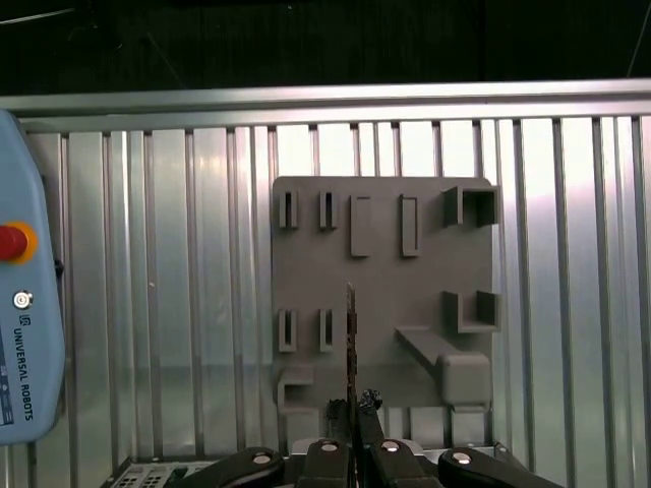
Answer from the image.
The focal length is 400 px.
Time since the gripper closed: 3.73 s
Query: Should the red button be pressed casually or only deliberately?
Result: Deliberately
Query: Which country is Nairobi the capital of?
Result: Kenya
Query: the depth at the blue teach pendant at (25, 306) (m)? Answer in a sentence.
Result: It's about 0.341 m away.
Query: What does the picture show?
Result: A robot gripper holds a thin upright item over a ridged metal surface, with a grey slotted board and a blue control device nearby.
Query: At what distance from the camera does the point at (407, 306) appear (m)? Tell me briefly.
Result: Maybe 0.377 m.
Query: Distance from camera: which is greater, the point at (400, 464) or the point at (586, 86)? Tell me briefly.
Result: Farther: the point at (586, 86)
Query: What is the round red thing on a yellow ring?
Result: It is an emergency stop button.
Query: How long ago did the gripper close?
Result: The gripper closed 3.73 s ago.
